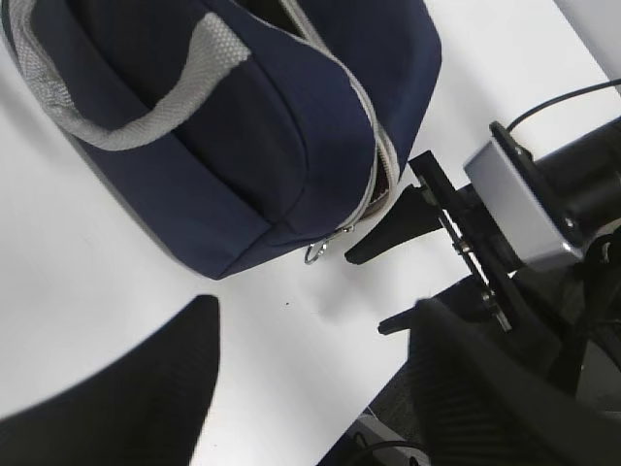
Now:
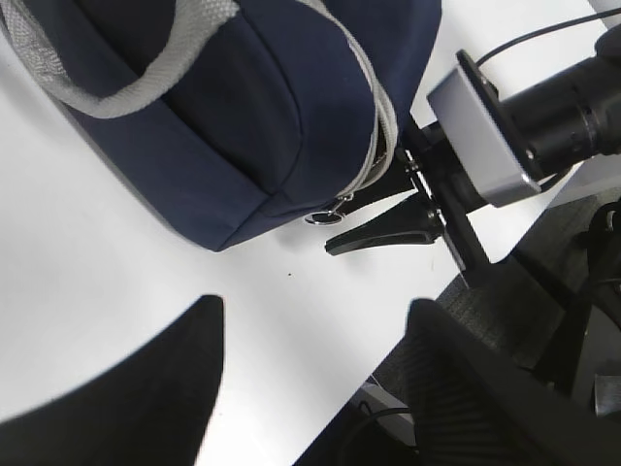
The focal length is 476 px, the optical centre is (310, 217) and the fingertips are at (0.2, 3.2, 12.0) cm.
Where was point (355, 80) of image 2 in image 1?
[357, 116]
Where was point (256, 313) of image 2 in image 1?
[253, 342]
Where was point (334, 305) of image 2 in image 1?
[331, 336]
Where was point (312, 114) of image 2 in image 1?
[318, 150]
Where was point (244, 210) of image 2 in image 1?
[246, 239]
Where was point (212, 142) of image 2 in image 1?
[216, 175]
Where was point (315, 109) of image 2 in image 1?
[321, 145]
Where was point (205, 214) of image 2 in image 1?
[206, 243]
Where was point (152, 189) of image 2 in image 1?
[154, 216]
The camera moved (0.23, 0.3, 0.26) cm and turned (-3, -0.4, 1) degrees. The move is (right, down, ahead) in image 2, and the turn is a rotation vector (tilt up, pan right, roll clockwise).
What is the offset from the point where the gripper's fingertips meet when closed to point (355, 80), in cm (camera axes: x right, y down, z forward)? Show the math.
In image 1: (357, 116)
Lens distortion: small
Without the rotation = (357, 116) rotated by (3, 0.4, -1) degrees = (359, 89)
Shift in y = 89 − 80 = 9 px, too small to triangulate
Depth ≈ 16.7 cm
Right of the camera = (x − centre x) × depth / focal length = (355 − 310) × 16.7 / 476 = 1.6 cm
Down from the camera = (y − centre y) × depth / focal length = (80 − 217) × 16.7 / 476 = -4.8 cm
From the fingertips = (right, down, depth) − fingertips = (1.6, -4.8, 16.7) − (0.2, 3.2, 12.0) = (1.4, -8.0, 4.7) cm
Is that point where the fingertips would close? no
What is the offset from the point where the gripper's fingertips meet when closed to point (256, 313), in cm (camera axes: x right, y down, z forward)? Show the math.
In image 1: (253, 342)
Lens distortion: small
Without the rotation = (253, 342) rotated by (3, 0.4, -1) degrees = (259, 317)
Shift in y = 317 − 313 = 4 px, too small to triangulate
Depth ≈ 33.8 cm
Right of the camera = (x − centre x) × depth / focal length = (256 − 310) × 33.8 / 476 = -3.8 cm
Down from the camera = (y − centre y) × depth / focal length = (313 − 217) × 33.8 / 476 = 6.8 cm
From the fingertips = (right, down, depth) − fingertips = (-3.8, 6.8, 33.8) − (0.2, 3.2, 12.0) = (-4.0, 3.6, 21.8) cm
Is that point where the fingertips would close? no
